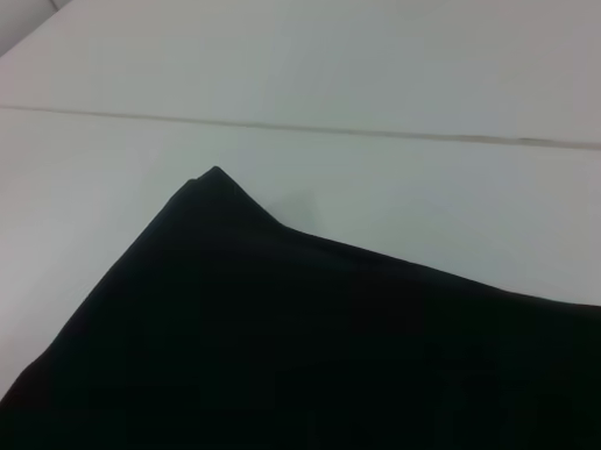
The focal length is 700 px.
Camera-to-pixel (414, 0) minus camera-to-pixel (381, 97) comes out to 8.1 cm.
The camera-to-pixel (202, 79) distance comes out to 54.2 cm.
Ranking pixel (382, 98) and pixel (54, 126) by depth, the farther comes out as pixel (54, 126).
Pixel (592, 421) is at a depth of 23.5 cm.
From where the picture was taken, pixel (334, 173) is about 39.3 cm away.
